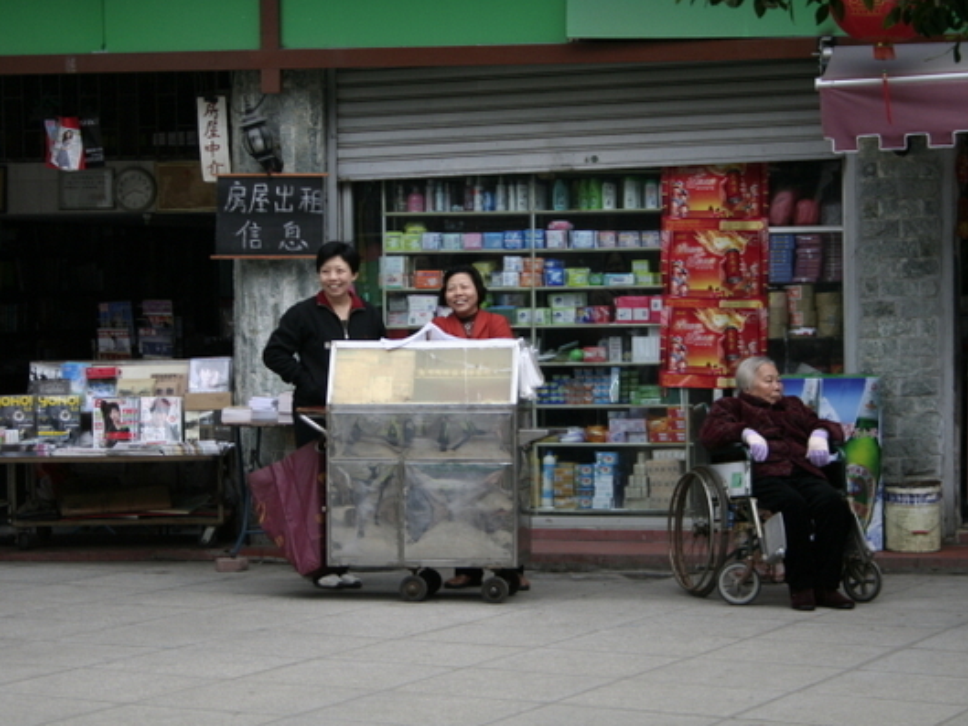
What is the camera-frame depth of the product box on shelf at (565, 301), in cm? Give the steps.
Opposite edges: (548, 301), (587, 299)
True size across the view ≈ 27.4 cm
Apparent size = √((587 - 548)² + (301 - 299)²) = 39 px
Focal length ≈ 1620 px
Distance = focal length × true size / apparent size = 1620 × 27.4 / 39 = 1138.2 cm
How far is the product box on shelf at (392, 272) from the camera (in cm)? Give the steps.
Opposite edges: (393, 255), (393, 288)
True size across the view ≈ 23.9 cm
Apparent size = 288 - 255 = 33 px
Distance = focal length × true size / apparent size = 1620 × 23.9 / 33 = 1173.3 cm
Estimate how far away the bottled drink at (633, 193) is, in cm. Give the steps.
Opposite edges: (631, 176), (631, 209)
True size across the view ≈ 23.3 cm
Apparent size = 209 - 176 = 33 px
Distance = focal length × true size / apparent size = 1620 × 23.3 / 33 = 1143.8 cm
